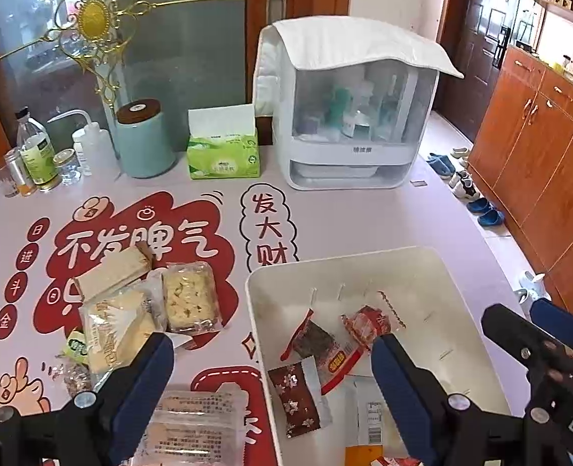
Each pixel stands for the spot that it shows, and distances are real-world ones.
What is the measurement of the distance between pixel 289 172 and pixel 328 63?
0.673 feet

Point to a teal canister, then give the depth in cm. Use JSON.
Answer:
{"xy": [145, 140], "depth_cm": 50.7}

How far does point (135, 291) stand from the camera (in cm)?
37.0

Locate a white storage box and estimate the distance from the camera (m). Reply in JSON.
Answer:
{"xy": [347, 117], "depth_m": 0.469}

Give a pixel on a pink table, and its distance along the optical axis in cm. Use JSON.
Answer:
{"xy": [190, 213], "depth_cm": 50.4}

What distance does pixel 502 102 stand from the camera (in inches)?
59.55

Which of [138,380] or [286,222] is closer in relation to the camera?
[138,380]

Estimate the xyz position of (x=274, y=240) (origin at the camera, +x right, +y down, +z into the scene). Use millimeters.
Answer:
(-18, 12, 473)

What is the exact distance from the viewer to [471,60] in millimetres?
2175

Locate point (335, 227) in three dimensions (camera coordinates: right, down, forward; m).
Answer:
(0.080, -0.009, 0.501)

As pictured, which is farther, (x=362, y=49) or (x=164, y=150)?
(x=164, y=150)

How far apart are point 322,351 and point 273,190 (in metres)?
0.312

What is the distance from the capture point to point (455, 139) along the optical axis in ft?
7.877

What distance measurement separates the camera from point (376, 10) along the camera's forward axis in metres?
0.474

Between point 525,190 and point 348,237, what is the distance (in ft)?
5.570

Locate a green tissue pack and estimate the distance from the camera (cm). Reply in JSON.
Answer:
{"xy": [223, 152], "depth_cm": 53.3}

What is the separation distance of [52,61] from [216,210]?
48.9 cm

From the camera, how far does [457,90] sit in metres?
2.477

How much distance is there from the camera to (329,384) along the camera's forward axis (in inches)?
12.59

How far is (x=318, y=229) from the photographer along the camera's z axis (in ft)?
1.630

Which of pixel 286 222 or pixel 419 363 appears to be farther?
pixel 286 222

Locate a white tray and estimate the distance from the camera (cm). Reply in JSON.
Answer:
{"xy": [437, 278], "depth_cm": 36.0}

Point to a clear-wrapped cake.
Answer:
(190, 435)
